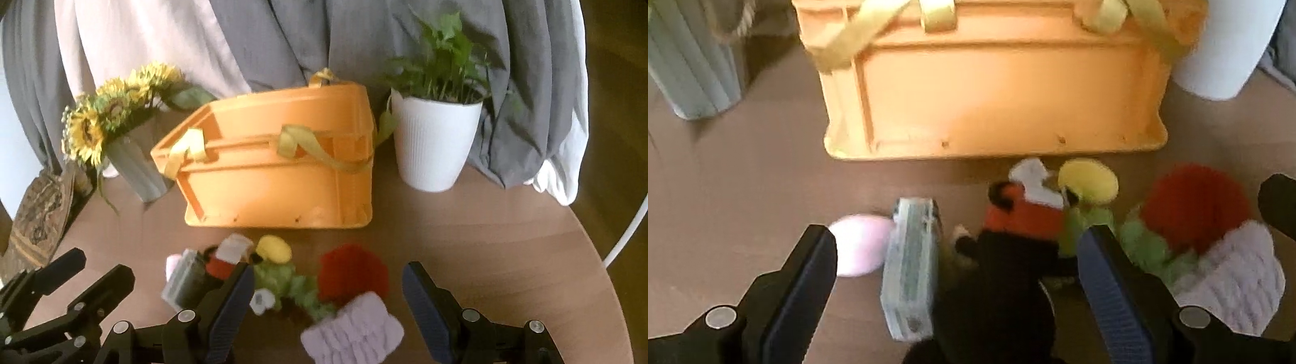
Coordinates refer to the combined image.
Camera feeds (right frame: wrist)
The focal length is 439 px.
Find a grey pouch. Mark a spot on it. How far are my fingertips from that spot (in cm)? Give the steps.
Where the fingertips would meet: pixel (957, 233), depth: about 13.1 cm
Grey pouch: pixel (911, 276), depth: about 21.4 cm
Ahead = object depth - fingertip depth = 21.4 - 13.1 = 8.3 cm
Right of the fingertips: about -2.4 cm
Down from the fingertips: about 4.6 cm
Total distance = sqrt(ahead^2 + right^2 + down^2) = sqrt(8.3^2 + (-2.4)^2 + 4.6^2) = 9.8 cm
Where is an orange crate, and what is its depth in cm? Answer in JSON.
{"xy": [999, 49], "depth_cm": 29.3}
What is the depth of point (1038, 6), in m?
0.268
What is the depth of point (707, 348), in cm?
6.3
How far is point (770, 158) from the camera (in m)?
0.355
